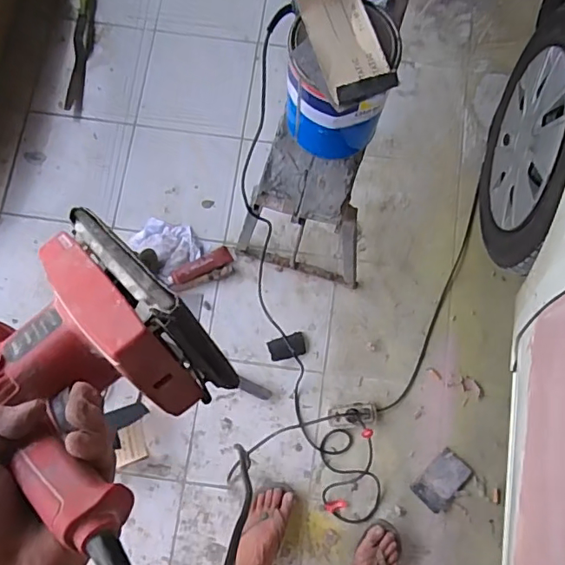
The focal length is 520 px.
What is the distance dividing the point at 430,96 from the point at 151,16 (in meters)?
0.886

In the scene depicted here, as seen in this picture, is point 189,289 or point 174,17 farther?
point 174,17

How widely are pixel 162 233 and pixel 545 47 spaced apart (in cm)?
104.2

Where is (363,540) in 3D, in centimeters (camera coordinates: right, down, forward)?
(19.0, 60.6, 121.4)

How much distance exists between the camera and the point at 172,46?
63.13 inches

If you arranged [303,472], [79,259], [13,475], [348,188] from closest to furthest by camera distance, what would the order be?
[13,475] → [79,259] → [348,188] → [303,472]

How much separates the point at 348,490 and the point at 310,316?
1.483 feet

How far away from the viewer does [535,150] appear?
114.7 centimetres

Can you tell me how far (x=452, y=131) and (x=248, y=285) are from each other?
77.9 cm

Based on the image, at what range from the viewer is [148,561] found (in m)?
1.269

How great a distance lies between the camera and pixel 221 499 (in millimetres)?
1303

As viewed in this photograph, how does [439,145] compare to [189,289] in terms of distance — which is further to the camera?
[439,145]

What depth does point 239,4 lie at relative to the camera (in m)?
1.636

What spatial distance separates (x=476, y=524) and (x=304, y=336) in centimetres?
63.2

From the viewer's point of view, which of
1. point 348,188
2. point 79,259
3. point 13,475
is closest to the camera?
point 13,475

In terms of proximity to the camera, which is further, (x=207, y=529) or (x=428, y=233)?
(x=428, y=233)

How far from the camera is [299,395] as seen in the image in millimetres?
1345

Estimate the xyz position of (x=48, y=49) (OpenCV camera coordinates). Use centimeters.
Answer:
(-70.1, -69.8, 158.5)

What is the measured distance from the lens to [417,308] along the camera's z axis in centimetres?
142.8

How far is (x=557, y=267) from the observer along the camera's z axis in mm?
879

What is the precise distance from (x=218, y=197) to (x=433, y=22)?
92.2 centimetres

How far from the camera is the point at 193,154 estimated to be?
153.5 cm

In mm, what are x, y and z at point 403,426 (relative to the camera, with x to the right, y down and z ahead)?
(313, 373, 1339)
